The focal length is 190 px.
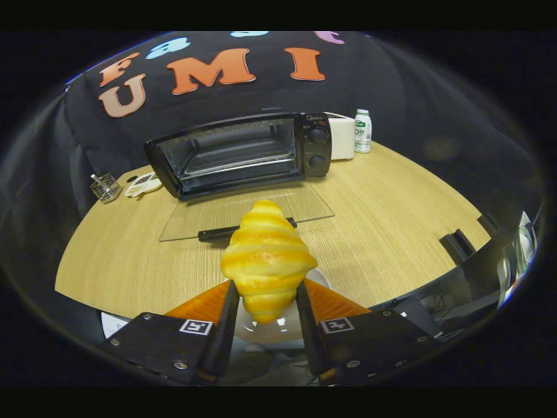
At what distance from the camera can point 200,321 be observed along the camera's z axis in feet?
0.234

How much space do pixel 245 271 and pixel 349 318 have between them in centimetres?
7.4

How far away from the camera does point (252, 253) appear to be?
120 millimetres

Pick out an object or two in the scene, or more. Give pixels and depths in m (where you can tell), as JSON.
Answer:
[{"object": "wire basket", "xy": [105, 187]}, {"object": "toaster oven", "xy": [239, 154], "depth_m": 0.458}, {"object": "small dish", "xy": [144, 185], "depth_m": 0.514}, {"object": "white box", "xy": [343, 137], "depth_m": 0.460}, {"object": "white plate", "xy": [274, 331]}, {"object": "croissant", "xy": [267, 268], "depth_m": 0.116}]

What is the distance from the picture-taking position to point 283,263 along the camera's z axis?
0.117 m

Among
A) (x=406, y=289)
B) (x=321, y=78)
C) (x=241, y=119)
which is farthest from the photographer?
(x=321, y=78)

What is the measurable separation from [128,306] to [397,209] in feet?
1.774

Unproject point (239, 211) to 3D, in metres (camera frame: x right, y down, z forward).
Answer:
(-0.076, 0.006, 0.370)

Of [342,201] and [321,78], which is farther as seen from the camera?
[321,78]

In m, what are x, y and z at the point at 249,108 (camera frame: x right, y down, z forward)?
(-0.125, -0.524, 0.744)

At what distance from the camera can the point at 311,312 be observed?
9.2 centimetres

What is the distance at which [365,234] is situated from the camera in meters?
0.292

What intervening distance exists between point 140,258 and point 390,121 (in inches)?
48.40

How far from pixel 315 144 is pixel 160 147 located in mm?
306

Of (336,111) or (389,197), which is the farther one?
(336,111)

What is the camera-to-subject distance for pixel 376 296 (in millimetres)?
206

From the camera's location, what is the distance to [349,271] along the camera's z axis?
0.799 feet

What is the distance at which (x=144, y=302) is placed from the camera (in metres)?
0.213
